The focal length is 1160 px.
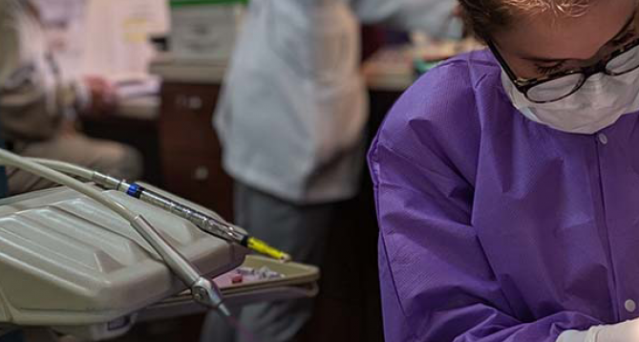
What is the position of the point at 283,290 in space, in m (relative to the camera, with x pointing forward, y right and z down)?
(1.32, -0.04, 0.14)

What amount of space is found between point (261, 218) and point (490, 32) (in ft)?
4.45

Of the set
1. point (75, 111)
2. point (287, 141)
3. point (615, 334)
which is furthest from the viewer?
point (75, 111)

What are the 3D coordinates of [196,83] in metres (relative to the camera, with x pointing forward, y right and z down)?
(2.88, -0.30, -0.21)

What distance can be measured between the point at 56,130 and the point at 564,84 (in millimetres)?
2401

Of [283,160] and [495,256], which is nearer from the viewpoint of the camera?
[495,256]

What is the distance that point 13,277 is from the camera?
995 millimetres

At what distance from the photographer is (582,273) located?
1.10m

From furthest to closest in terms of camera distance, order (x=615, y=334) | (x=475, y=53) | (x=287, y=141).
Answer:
(x=287, y=141), (x=475, y=53), (x=615, y=334)

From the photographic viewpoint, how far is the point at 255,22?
2438 mm

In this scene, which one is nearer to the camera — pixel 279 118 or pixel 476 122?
pixel 476 122

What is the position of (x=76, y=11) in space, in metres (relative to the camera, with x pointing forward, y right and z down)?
(3.99, -0.81, -0.53)

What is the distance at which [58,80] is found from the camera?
3.47 meters

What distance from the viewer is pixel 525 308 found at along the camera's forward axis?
115 cm

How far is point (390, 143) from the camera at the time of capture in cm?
116

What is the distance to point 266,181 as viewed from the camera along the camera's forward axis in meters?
2.34

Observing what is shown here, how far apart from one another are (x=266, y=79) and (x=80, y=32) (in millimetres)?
1778

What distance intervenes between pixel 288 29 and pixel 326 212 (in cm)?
37

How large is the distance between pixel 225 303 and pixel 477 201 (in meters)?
0.29

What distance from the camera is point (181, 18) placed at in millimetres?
3046

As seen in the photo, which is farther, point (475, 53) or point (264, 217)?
point (264, 217)

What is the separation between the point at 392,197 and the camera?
1147mm

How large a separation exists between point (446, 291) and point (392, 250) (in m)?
0.07
